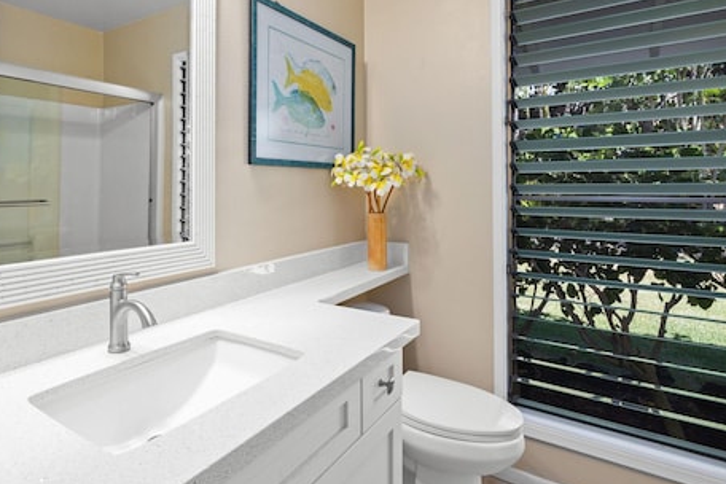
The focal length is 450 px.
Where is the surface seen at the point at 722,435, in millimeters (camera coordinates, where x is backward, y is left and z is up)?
(-1732, -1184, -637)

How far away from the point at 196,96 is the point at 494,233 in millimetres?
1308

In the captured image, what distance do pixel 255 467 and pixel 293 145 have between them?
4.03 feet

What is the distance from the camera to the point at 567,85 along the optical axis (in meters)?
1.86

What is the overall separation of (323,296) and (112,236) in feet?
2.27

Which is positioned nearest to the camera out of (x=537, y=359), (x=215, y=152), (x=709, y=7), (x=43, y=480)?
(x=43, y=480)

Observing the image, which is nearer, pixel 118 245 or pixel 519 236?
pixel 118 245

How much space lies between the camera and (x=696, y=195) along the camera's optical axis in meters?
1.67

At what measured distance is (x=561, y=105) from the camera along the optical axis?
1.86 m

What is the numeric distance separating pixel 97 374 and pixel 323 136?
1300mm

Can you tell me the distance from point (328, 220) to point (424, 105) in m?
0.69

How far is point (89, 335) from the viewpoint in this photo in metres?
0.99

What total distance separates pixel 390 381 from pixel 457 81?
53.6 inches

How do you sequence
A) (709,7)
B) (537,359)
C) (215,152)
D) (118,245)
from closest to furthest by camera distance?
(118,245)
(215,152)
(709,7)
(537,359)

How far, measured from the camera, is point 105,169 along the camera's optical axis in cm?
103

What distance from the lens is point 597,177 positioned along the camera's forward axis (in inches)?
71.9

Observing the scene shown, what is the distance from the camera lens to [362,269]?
2016 millimetres

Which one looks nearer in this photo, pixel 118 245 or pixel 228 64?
pixel 118 245

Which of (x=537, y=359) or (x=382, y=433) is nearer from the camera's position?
(x=382, y=433)

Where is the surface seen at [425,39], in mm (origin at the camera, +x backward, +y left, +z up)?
(-2026, -276, 931)

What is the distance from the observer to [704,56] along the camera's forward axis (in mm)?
1620

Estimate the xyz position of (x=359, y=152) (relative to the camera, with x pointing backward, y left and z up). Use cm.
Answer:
(-193, 3, 39)

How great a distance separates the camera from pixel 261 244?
1.56 metres
